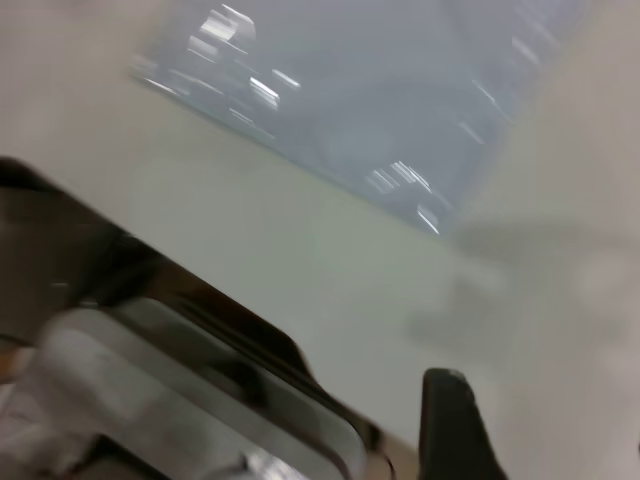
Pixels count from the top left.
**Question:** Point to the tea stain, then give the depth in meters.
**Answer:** I don't see the tea stain anywhere in the frame.

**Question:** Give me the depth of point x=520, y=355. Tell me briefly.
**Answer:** Roughly 0.498m from the viewpoint.

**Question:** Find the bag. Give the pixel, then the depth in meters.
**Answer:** x=380, y=90, 0.512m

